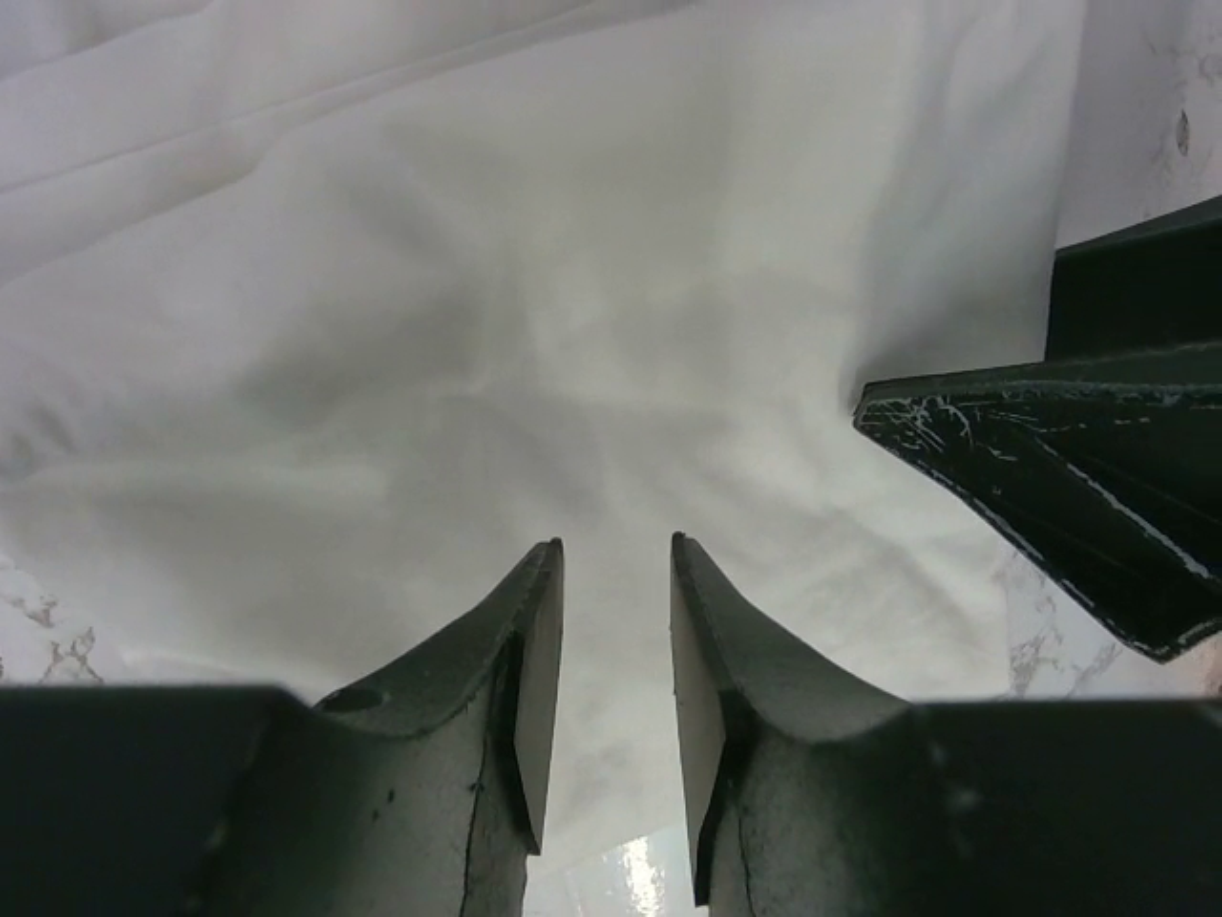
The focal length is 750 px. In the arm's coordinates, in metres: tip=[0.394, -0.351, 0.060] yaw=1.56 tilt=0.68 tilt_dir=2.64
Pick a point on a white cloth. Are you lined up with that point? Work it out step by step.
White cloth: pixel (392, 295)
Going straight down, the gripper lands at: (552, 488)
Error right in the picture ~ -0.035 m
Error up in the picture ~ 0.050 m
Picture right, in the arm's axes = (cos(yaw), sin(yaw)) = (cos(1.56), sin(1.56)) = (0.011, 1.000)
Picture up, in the arm's axes = (-sin(yaw), cos(yaw)) = (-1.000, 0.011)
Move = error right * picture right + error up * picture up = -0.035 * (0.011, 1.000) + 0.050 * (-1.000, 0.011) = (-0.050, -0.034) m
Target = tip + move = (0.394, -0.351) + (-0.050, -0.034) = (0.344, -0.385) m
Distance to move = sqrt((-0.050)**2 + (-0.034)**2) = 0.060 m
Lined up (within 0.02 m)? 0.060 >= 0.02, so no
